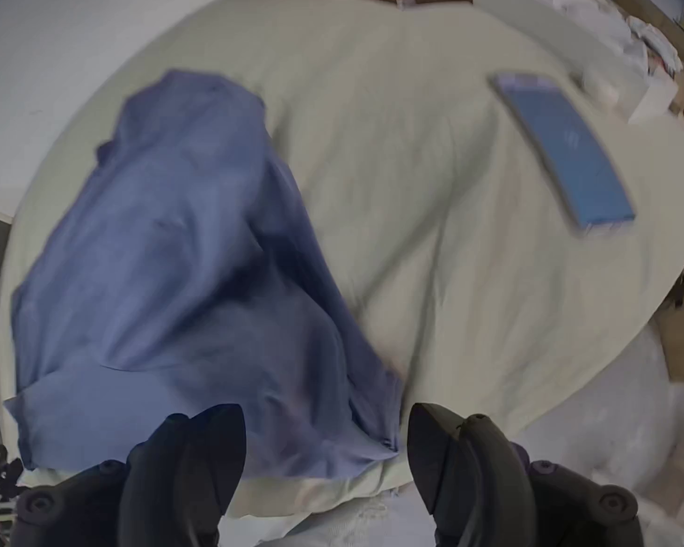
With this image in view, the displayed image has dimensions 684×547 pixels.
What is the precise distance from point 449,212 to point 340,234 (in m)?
0.070

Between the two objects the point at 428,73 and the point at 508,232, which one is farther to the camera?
the point at 428,73

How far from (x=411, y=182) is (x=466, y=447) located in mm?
151

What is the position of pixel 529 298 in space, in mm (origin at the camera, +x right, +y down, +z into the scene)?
(111, 12, 132)

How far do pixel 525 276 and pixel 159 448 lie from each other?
197 mm

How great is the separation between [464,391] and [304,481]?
0.113m

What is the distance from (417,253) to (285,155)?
12.5cm

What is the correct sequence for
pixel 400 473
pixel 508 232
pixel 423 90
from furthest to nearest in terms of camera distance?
pixel 423 90
pixel 508 232
pixel 400 473

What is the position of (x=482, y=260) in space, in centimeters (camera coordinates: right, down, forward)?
(8.2, -0.9, 14.3)

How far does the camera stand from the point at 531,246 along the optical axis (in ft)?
0.455

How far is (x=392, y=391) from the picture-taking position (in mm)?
132

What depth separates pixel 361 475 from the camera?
0.127 metres

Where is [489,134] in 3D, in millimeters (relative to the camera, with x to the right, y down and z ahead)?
(110, -105, 163)

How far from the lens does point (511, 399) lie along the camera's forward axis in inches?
4.75

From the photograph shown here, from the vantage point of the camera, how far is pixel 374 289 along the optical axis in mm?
153

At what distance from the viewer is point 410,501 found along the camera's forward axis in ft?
0.395

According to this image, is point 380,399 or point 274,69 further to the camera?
point 274,69

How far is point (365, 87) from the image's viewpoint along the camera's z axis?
0.647ft

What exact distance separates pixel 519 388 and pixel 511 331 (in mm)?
34

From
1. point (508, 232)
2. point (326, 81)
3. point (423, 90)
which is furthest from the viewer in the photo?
point (326, 81)

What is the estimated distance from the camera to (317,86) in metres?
0.209

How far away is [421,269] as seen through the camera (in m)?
0.149
